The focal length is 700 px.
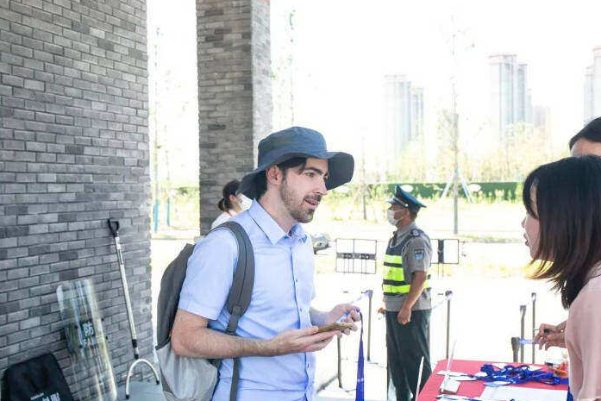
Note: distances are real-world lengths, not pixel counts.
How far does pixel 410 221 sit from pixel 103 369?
287 centimetres

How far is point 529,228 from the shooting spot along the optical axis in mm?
1932

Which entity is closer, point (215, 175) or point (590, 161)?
point (590, 161)

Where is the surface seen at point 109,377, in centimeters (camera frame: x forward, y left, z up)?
(588, 161, -150)

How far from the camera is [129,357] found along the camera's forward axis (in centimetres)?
638

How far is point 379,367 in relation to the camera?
7.66 m

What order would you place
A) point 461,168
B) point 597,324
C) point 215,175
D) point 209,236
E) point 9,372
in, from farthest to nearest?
point 461,168 → point 215,175 → point 9,372 → point 209,236 → point 597,324

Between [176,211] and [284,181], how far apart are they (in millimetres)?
32020

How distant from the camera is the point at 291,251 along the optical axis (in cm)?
246

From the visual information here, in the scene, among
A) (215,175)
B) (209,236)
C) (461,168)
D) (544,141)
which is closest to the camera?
(209,236)

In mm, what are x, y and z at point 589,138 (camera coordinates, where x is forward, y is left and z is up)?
(2959, -1203, 258)

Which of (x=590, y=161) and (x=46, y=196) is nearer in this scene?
(x=590, y=161)

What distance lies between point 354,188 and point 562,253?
31378mm

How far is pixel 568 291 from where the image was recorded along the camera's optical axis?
1694 millimetres

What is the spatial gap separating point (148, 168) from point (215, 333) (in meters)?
4.74

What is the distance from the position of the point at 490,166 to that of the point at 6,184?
4458cm

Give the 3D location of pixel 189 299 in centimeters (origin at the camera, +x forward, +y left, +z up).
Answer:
(224, 36, -32)

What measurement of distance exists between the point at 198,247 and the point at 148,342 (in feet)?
15.2

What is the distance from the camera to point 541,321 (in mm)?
10284

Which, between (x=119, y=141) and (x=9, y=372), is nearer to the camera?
(x=9, y=372)

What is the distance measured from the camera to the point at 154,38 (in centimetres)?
2651

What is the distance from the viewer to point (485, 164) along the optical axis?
155 feet

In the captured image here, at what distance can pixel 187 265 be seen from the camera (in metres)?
2.31
